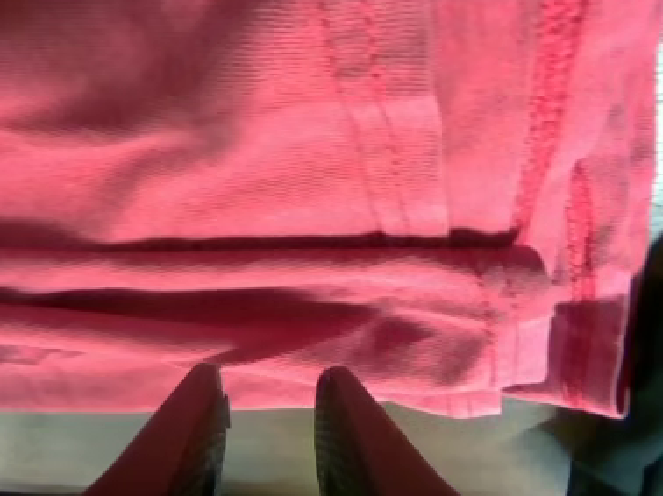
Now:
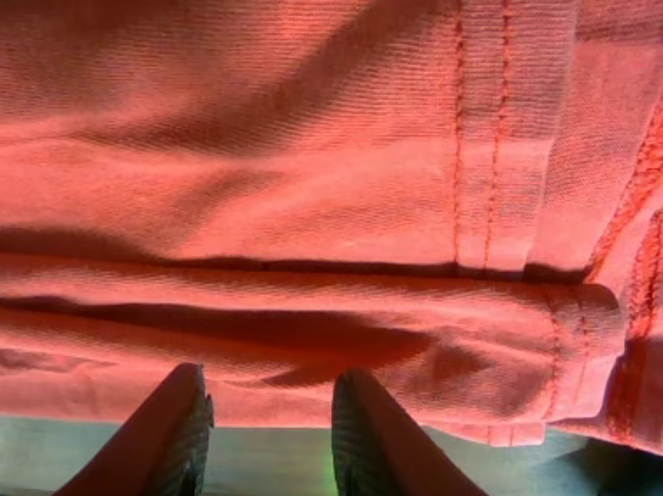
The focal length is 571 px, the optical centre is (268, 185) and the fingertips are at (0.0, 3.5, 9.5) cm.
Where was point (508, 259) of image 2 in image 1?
[428, 224]
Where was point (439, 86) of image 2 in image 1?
[309, 49]
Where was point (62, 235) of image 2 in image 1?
[3, 226]
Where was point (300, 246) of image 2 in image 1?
[225, 222]
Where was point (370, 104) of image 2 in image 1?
[248, 71]
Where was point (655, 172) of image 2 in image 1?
[552, 126]
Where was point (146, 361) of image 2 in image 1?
[108, 349]
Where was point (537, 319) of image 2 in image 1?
[465, 284]
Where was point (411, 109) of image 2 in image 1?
[288, 74]
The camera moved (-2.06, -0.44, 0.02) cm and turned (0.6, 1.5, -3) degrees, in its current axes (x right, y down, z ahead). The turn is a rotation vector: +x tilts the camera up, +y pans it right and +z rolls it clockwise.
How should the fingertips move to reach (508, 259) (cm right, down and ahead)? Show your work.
In image 1: (428, 224)
Lens distortion: small
Without the rotation = (428, 224) rotated by (-0.6, -1.5, 3) degrees = (410, 238)
Shift in x = 410 − 508 = -98 px
Pixels from centre = 410 − 268 = 142 px
Depth = (focal length × move right − pixels from centre × move ahead) / shift = (571 × (-2.06) − 142 × 0.02) / (-98) = (-1176.26 − 2.84) / (-98) = -1179.1 / (-98) = 12.0 cm
Right of the camera = (x − centre x) × depth / focal length = (508 − 268) × 12.0 / 571 = 5.0 cm
Down from the camera = (y − centre y) × depth / focal length = (259 − 185) × 12.0 / 571 = 1.6 cm
Offset = (right, down, depth) − fingertips = (5.0, 1.6, 12.0) − (0.0, 3.5, 9.5) = (5.0, -1.9, 2.5) cm
Is that point where the fingertips would close? no
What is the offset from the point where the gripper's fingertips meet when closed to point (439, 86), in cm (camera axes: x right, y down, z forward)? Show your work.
In image 1: (309, 49)
Lens distortion: small
Without the rotation = (309, 49) rotated by (-0.6, -1.5, 3) degrees = (301, 57)
Shift in x = 301 − 439 = -138 px
Pixels from centre = 301 − 268 = 33 px
Depth = (focal length × move right − pixels from centre × move ahead) / shift = (571 × (-2.06) − 33 × 0.02) / (-138) = (-1176.26 − 0.66) / (-138) = -1176.92 / (-138) = 8.5 cm
Right of the camera = (x − centre x) × depth / focal length = (439 − 268) × 8.5 / 571 = 2.5 cm
Down from the camera = (y − centre y) × depth / focal length = (86 − 185) × 8.5 / 571 = -1.5 cm
Offset = (right, down, depth) − fingertips = (2.5, -1.5, 8.5) − (0.0, 3.5, 9.5) = (2.5, -5.0, -1.0) cm
Is that point where the fingertips would close? no
